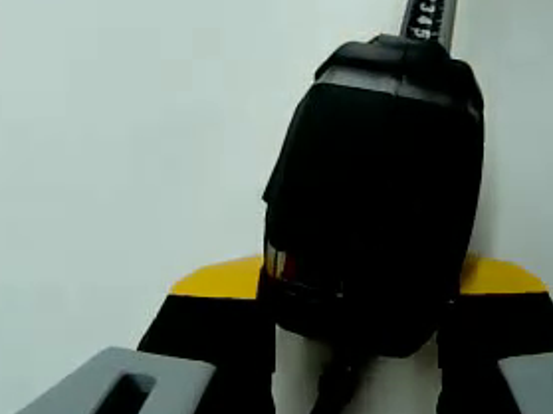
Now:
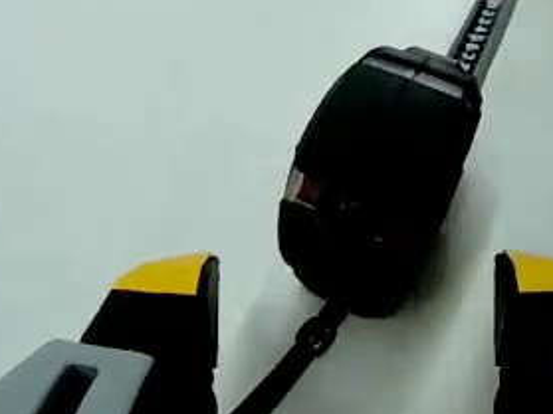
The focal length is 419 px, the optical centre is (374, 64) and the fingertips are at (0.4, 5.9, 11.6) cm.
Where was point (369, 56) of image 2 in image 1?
[331, 65]
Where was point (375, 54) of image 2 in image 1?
[338, 60]
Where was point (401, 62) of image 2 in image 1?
[373, 67]
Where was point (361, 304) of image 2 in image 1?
[385, 349]
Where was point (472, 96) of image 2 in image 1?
[470, 97]
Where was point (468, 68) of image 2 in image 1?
[431, 40]
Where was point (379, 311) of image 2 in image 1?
[410, 350]
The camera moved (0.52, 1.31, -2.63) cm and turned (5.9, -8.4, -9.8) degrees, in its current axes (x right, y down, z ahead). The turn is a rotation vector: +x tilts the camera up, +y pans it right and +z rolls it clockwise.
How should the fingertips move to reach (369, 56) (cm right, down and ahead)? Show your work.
Match in image 1: (331, 65)
Lens distortion: small
Corrected for the turn = (331, 65) rotated by (-5.9, 8.4, 9.8) degrees = (389, 106)
Parallax in y = 106 − 56 = 50 px
Pixels from centre = 106 − 64 = 42 px
Depth = (focal length × move down − pixels from centre × move ahead) ÷ parallax = (419 × 1.31 − 42 × (-2.63)) ÷ 50 = (548.89 − (-110.46)) ÷ 50 = 659.35 ÷ 50 = 13.2 cm
Right of the camera = (x − centre x) × depth ÷ focal length = (369 − 374) × 13.2 ÷ 419 = -0.2 cm
Down from the camera = (y − centre y) × depth ÷ focal length = (56 − 64) × 13.2 ÷ 419 = -0.3 cm
From the fingertips = (right, down, depth) − fingertips = (-0.2, -0.3, 13.2) − (0.4, 5.9, 11.6) = (-0.6, -6.2, 1.6) cm
Between the fingers? no
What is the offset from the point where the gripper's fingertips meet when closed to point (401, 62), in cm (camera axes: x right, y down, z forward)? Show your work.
Match in image 1: (373, 67)
Lens distortion: small
Corrected for the turn = (373, 67) rotated by (-5.9, 8.4, 9.8) degrees = (431, 116)
Parallax in y = 116 − 62 = 54 px
Pixels from centre = 116 − 64 = 52 px
Depth = (focal length × move down − pixels from centre × move ahead) ÷ parallax = (419 × 1.31 − 52 × (-2.63)) ÷ 54 = (548.89 − (-136.76)) ÷ 54 = 685.65 ÷ 54 = 12.7 cm
Right of the camera = (x − centre x) × depth ÷ focal length = (401 − 374) × 12.7 ÷ 419 = 0.8 cm
Down from the camera = (y − centre y) × depth ÷ focal length = (62 − 64) × 12.7 ÷ 419 = -0.1 cm
From the fingertips = (right, down, depth) − fingertips = (0.8, -0.1, 12.7) − (0.4, 5.9, 11.6) = (0.4, -6.0, 1.1) cm
Between the fingers? no
